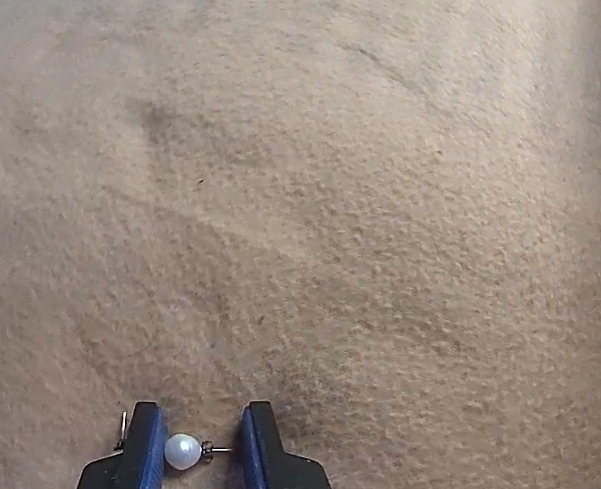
how far away is the point at column 207, row 366 from the camera in this shot
Reply in plain English. -> The camera is 0.122 m from the point at column 207, row 366.
Checking: how far is the point at column 343, row 180 from the point at column 564, row 322? Reply in plain English. -> It's about 0.074 m.
How far into the scene is the point at column 514, row 293, counting from the camera? Reply in plain English. -> It's 0.131 m away.
What is the depth value of the point at column 68, row 437? Reply in plain English. -> Looks like 0.113 m.
Using depth, how far is the point at column 456, row 463 from the point at column 172, row 269? Reply in plain English. -> They're about 0.088 m apart.
What's the depth of the point at column 172, row 269 in this frame? Reply in plain English. -> Around 0.133 m.
How long would a straight line from the point at column 514, row 293 to the point at column 207, row 366 be? Reply in plain English. -> Roughly 0.084 m.
